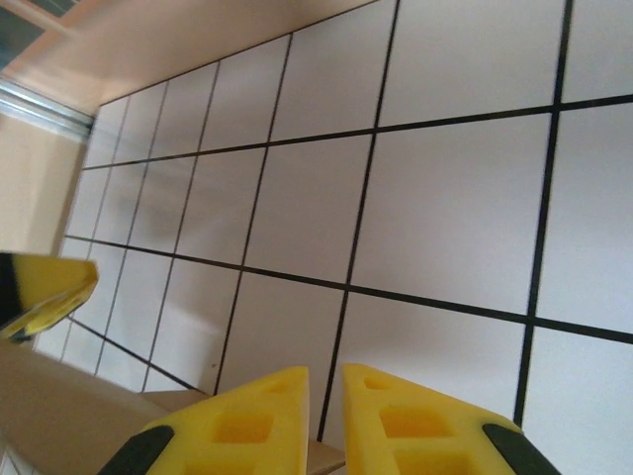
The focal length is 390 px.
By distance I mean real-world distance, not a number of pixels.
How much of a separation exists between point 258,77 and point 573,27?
0.769ft

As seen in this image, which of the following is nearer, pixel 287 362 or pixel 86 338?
pixel 287 362

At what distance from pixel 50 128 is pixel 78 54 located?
245 mm

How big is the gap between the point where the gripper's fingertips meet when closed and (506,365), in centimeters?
11.7

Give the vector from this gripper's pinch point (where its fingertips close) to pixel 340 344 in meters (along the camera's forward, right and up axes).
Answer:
(0.137, 0.012, -0.026)

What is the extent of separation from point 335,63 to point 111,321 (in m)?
0.34

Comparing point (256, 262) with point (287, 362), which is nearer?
point (287, 362)

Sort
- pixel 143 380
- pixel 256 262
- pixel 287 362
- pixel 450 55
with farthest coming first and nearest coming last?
pixel 143 380 > pixel 256 262 > pixel 287 362 > pixel 450 55

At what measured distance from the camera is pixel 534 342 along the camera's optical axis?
168 millimetres

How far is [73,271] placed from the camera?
25.0cm

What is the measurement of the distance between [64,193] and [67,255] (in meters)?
0.17

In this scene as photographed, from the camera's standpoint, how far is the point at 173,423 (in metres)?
0.07

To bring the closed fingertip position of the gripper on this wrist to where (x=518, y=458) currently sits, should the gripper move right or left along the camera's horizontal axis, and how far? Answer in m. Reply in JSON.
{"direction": "right", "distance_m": 0.026}

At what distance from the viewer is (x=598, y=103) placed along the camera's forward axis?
172mm

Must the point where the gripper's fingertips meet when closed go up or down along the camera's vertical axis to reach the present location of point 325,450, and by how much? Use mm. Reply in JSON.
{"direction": "down", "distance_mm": 81}

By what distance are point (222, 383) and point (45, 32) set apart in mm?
402

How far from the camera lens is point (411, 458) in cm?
5.7

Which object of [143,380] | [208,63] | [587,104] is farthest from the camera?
[208,63]

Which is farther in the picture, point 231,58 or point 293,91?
point 231,58

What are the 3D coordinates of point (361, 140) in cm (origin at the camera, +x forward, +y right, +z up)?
(25.2, 2.9, 6.5)

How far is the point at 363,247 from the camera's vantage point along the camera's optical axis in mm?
234

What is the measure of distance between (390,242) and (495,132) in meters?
0.08

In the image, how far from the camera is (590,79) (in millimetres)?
175

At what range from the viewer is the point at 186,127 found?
401 mm

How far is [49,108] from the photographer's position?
60.4 cm

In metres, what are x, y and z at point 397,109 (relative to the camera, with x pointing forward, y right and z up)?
(0.239, 0.050, 0.081)

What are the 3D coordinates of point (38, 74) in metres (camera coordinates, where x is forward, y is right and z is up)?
(0.516, -0.371, 0.223)
